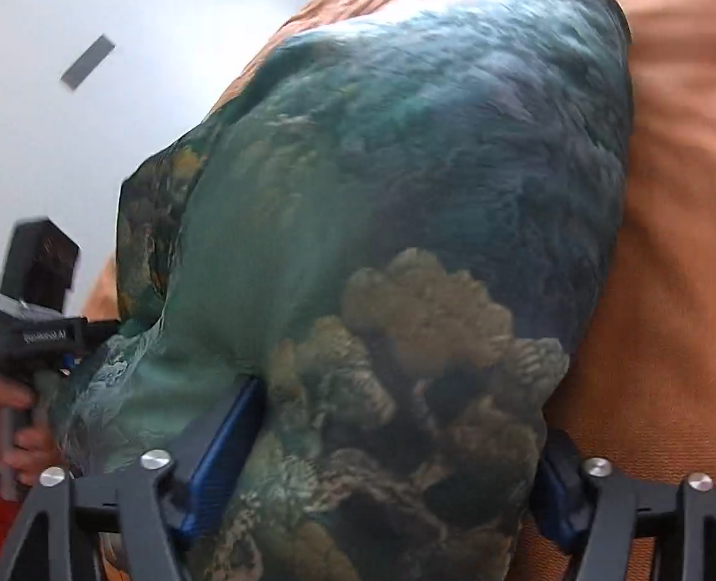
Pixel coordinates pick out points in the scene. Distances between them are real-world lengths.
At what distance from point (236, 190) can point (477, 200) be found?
0.229 feet

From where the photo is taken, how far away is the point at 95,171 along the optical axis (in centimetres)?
124.5

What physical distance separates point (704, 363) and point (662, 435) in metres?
0.025

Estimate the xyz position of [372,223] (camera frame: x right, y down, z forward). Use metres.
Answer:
(0.003, -0.014, 0.083)

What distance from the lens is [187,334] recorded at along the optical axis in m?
0.117

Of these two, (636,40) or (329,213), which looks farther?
(636,40)

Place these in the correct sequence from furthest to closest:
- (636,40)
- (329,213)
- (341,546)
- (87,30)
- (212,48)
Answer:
(212,48)
(87,30)
(636,40)
(329,213)
(341,546)

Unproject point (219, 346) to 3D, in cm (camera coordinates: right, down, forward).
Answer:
(-4.1, 1.6, 10.8)

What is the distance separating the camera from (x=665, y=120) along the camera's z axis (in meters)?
0.118

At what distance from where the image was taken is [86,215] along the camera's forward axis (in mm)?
1251

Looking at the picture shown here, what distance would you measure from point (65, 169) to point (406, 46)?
1.619 m

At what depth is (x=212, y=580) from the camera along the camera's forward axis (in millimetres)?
72

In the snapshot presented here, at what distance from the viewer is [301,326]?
0.286 ft

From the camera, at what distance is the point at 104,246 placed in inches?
52.34

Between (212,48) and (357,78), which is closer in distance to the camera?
(357,78)

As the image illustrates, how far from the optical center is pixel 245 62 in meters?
1.611

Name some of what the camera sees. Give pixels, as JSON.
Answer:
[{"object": "white wall", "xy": [8, 64]}]

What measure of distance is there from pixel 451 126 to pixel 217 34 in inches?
76.49
